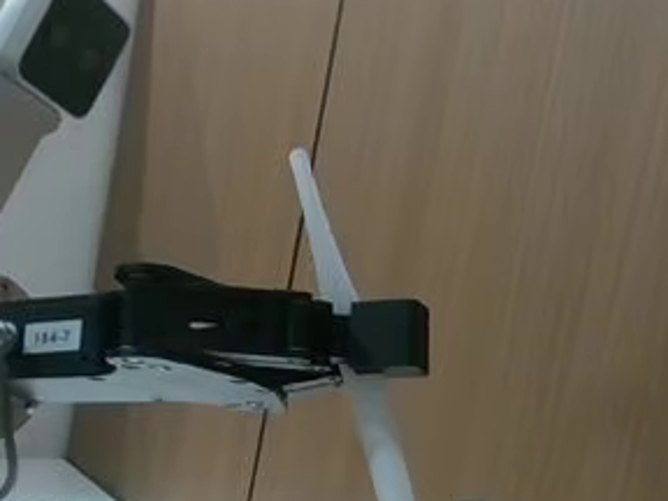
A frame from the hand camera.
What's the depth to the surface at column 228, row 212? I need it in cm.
85 cm
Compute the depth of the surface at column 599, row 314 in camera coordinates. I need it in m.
0.55 m
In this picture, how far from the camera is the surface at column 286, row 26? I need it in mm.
810 mm
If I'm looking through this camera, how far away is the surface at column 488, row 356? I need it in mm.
603 mm
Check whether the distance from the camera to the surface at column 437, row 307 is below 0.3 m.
no
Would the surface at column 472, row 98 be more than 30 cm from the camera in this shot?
yes
